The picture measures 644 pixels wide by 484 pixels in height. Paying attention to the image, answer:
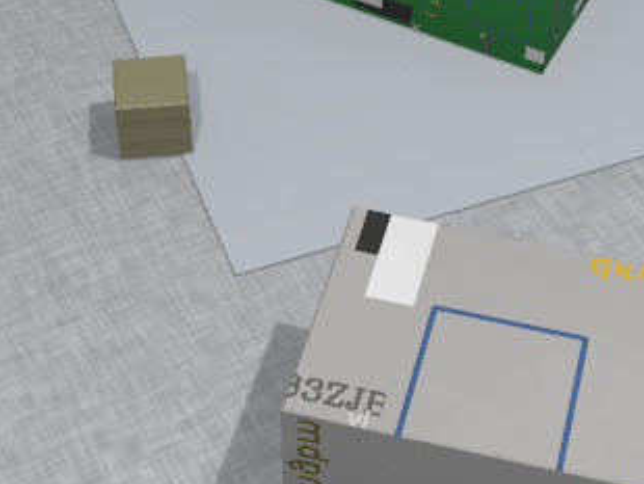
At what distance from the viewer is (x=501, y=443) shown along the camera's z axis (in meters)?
0.429

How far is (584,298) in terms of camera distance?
18.16 inches

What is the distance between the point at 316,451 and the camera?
0.448m

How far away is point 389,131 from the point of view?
1.960ft

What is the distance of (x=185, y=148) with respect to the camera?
58.7 centimetres

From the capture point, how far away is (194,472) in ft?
1.647
